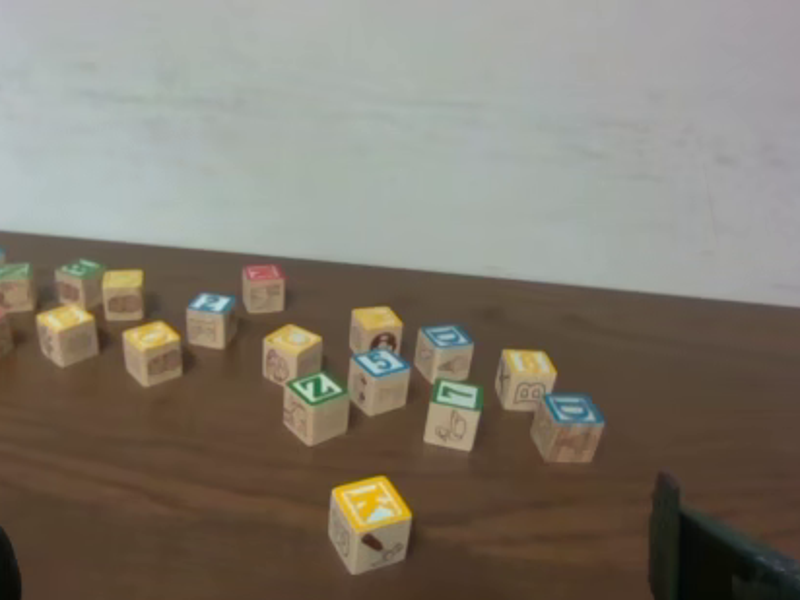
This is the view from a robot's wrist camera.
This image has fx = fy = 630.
Operator: Suppose the picture is mirrored left-to-right. Is the cube at pixel column 369, row 511 then to the left or right of the block at pixel column 567, row 426?
Robot: right
Operator: For someone standing in front of the camera and facing it, is the block at pixel column 567, row 426 to their right or left?
Robot: left
